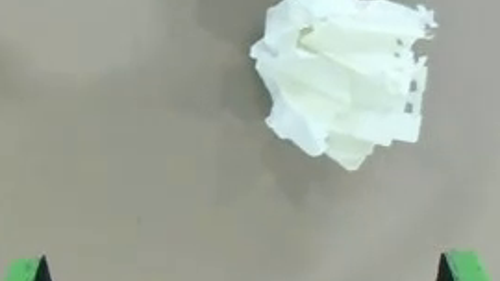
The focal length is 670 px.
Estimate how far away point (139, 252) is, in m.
0.277
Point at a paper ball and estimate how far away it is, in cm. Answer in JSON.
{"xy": [343, 69], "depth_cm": 23.8}
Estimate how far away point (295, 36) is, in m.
0.238
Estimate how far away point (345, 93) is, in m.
0.243
